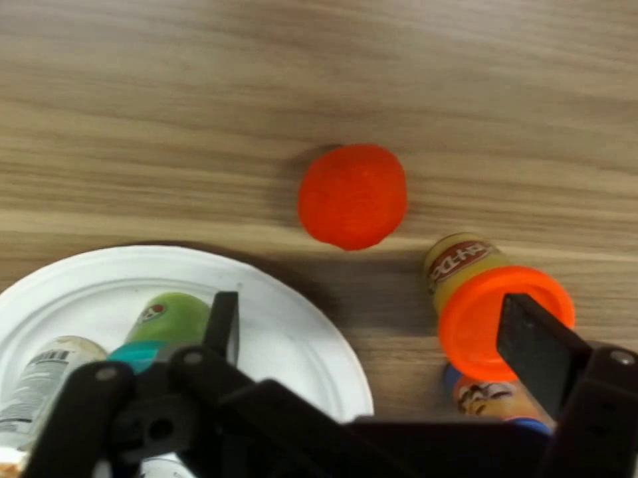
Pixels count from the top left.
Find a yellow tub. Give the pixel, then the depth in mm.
462,265, 216 mm

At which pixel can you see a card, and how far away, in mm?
not in frame

